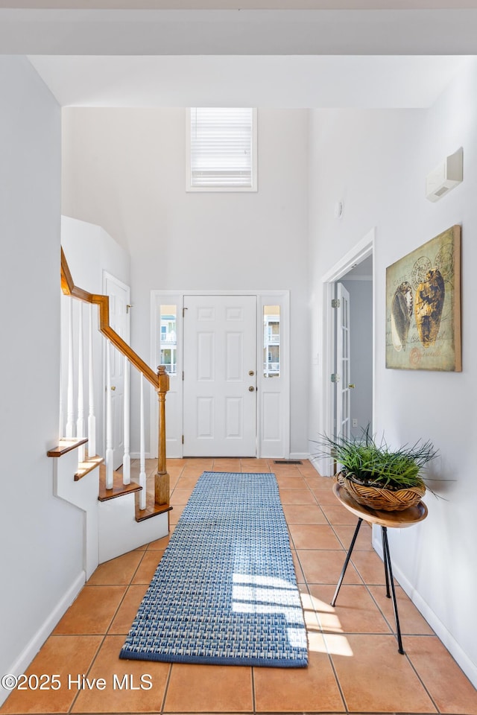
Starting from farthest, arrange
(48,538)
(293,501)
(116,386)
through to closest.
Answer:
(116,386), (293,501), (48,538)

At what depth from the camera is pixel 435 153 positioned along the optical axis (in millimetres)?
1667

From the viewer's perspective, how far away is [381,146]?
7.33 feet

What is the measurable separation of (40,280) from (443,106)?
1.86m

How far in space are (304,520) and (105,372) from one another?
84.0 inches

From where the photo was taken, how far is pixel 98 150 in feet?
14.1

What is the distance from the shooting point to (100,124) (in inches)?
168

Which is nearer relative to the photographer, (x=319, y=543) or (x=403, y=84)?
(x=403, y=84)

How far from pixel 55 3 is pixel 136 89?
35.1 inches

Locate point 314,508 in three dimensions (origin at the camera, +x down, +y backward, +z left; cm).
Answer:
(117, -295, -59)

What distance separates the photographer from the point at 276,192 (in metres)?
4.34

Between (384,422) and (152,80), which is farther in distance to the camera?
(384,422)

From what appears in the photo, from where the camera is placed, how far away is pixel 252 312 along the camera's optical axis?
4328 millimetres

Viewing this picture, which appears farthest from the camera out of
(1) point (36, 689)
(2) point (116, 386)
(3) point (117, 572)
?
(2) point (116, 386)

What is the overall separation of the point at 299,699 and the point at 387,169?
8.10 feet

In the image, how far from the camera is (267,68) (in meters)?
1.49

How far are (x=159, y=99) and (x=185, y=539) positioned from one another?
8.02 feet

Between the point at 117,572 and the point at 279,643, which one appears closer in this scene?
the point at 279,643

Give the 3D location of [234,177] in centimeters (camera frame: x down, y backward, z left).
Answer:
(-207, -436, 5)

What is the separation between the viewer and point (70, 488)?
5.89 ft

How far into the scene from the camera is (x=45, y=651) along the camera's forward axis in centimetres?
153

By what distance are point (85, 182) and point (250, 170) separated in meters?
1.87

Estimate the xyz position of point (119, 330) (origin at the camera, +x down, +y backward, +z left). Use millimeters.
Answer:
(-286, -3996, 1250)
